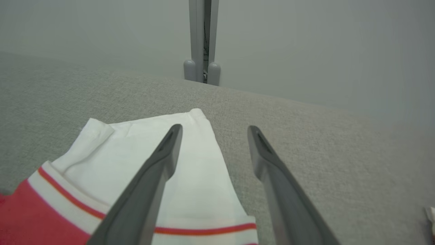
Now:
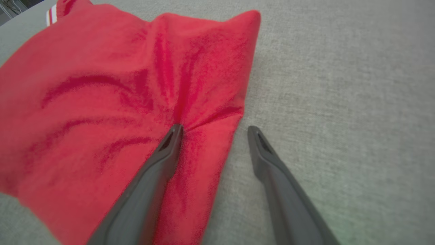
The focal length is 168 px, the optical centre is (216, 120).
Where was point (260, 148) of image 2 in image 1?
on the gripper
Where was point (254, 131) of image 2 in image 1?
on the gripper
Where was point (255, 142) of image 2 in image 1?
on the gripper
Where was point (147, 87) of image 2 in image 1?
out of view
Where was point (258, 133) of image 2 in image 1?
on the gripper
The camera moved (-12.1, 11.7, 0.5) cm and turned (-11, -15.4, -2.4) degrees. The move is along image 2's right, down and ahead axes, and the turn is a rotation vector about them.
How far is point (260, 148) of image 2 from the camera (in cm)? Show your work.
Match in image 1: it moves with the camera, so can't triangulate
Depth ~ 8.4 cm
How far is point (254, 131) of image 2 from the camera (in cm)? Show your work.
Match in image 1: it moves with the camera, so can't triangulate
Depth ~ 9.2 cm
